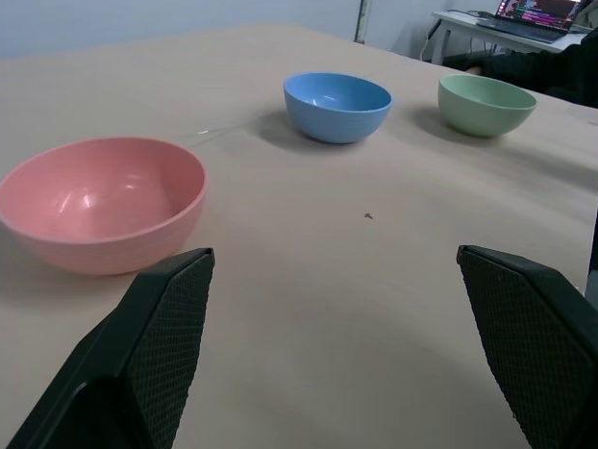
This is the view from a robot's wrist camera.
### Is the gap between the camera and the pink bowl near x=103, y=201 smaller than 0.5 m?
yes

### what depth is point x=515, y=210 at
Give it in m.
0.381

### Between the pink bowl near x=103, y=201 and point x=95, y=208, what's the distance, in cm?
0.8

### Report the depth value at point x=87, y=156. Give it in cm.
30.0

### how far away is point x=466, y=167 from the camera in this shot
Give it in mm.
439

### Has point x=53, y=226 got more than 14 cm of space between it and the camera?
yes

